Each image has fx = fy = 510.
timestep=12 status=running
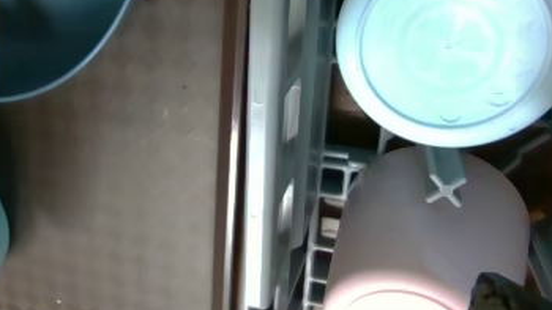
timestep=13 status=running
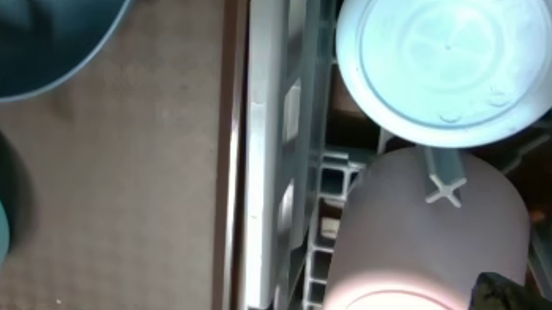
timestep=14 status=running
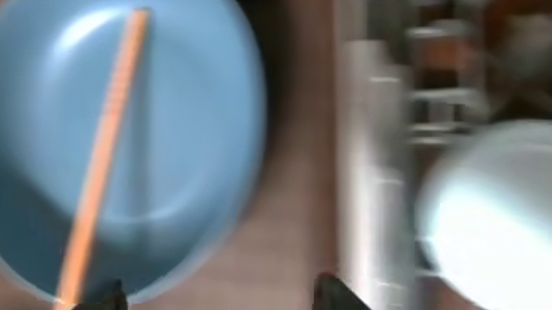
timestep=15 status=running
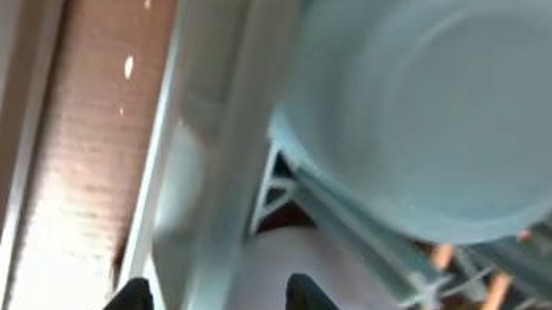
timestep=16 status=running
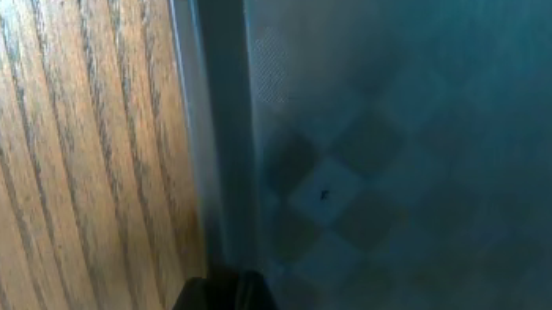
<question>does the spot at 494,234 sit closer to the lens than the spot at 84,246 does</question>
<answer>No</answer>
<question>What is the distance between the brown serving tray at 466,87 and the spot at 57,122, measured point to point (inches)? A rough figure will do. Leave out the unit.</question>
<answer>3</answer>
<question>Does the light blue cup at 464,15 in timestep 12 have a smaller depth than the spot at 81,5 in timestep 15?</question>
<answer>Yes</answer>
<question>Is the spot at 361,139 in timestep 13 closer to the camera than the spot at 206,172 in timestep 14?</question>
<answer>Yes</answer>
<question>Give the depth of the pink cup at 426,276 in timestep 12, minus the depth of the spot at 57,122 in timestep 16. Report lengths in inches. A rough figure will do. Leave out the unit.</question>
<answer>3</answer>
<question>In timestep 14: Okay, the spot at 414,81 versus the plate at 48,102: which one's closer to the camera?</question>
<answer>spot at 414,81</answer>
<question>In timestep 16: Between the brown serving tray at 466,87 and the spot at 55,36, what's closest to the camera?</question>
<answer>spot at 55,36</answer>
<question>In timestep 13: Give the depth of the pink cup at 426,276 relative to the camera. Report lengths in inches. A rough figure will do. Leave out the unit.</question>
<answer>7</answer>
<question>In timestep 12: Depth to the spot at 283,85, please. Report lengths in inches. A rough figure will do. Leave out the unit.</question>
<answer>6</answer>
